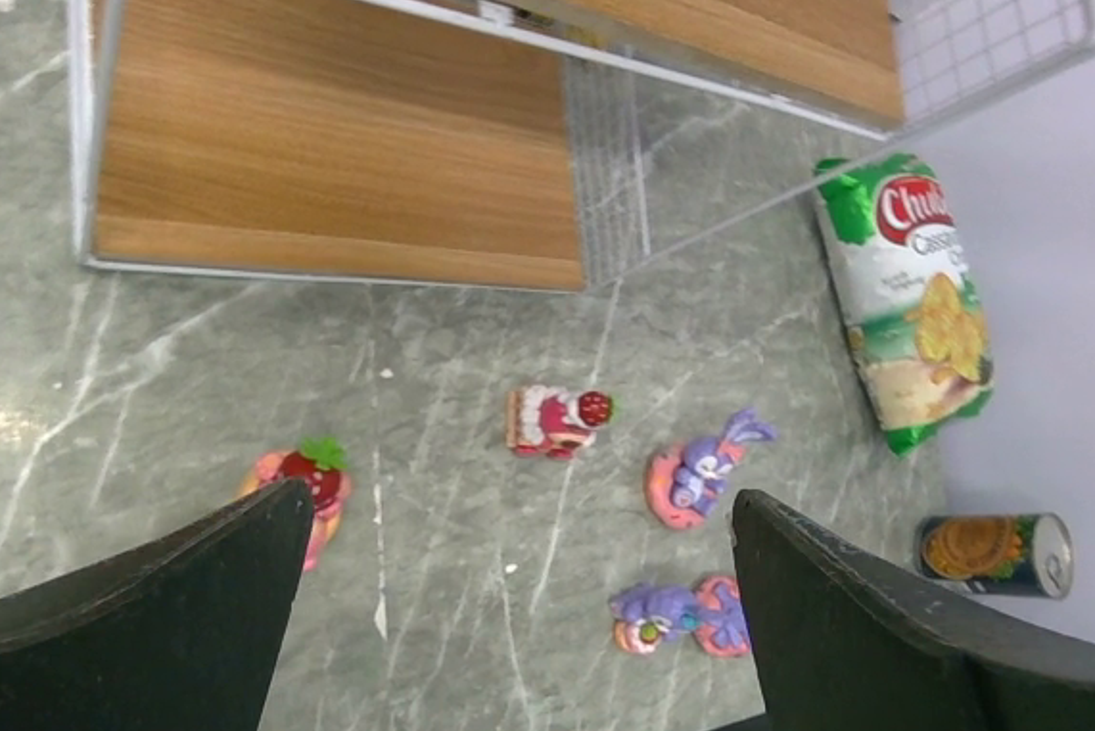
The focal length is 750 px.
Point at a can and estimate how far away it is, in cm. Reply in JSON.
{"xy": [1003, 555], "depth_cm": 64.7}
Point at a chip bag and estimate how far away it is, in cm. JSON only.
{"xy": [909, 306], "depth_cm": 63.7}
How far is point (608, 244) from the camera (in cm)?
55.2
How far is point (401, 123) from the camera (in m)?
0.456
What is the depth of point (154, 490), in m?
0.368
